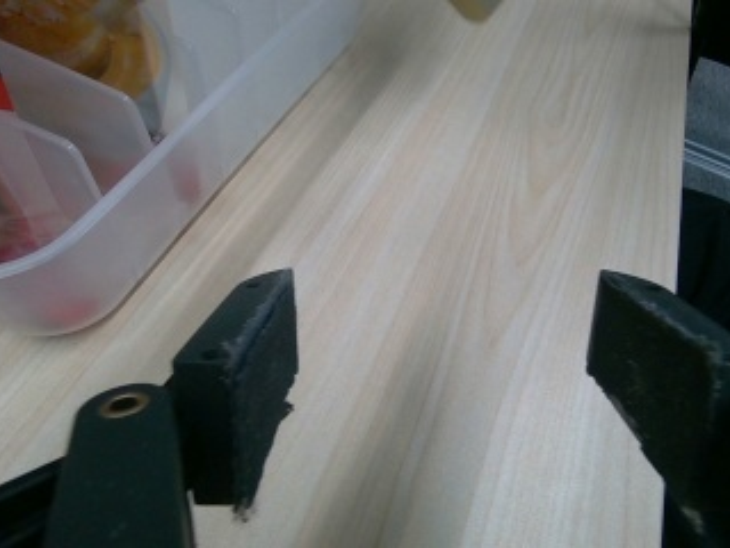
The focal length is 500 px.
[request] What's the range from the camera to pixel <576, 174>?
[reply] About 23.3 cm.
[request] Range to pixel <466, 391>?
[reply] It's 17.1 cm away.
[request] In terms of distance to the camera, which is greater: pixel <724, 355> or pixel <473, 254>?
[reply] The more distant is pixel <473, 254>.
